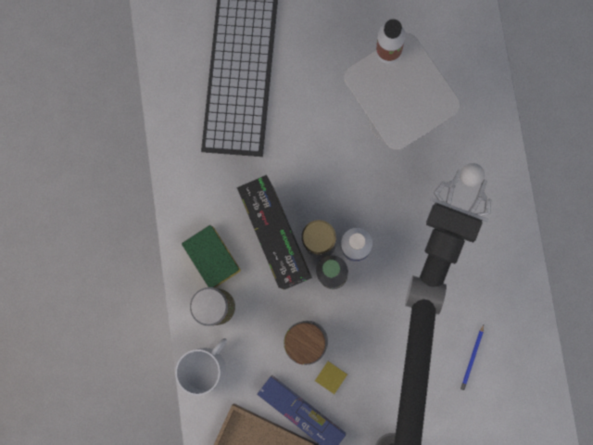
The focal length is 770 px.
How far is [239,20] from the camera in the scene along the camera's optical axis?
5.327ft

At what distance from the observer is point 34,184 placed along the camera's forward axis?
254.3 cm

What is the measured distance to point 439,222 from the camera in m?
1.344

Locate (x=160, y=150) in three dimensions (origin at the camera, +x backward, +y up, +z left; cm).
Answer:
(-161.9, 15.2, 28.7)

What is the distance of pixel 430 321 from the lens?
1.324 m

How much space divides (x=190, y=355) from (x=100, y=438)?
3.437 feet

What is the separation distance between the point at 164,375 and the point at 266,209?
3.891 ft

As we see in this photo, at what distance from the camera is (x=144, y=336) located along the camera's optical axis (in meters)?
2.462

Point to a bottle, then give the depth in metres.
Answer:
(390,42), 1.304 metres

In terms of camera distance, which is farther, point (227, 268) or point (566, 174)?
point (566, 174)

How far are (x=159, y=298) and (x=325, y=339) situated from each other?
1.131 meters

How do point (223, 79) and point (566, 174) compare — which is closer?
point (223, 79)

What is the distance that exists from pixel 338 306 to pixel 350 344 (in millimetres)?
80

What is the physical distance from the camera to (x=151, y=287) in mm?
2479

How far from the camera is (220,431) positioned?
59.65 inches

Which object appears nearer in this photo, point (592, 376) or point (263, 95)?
point (263, 95)

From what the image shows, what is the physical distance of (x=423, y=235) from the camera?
1.565 m

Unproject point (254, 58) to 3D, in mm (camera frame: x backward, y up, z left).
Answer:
(-1612, 344, 89)
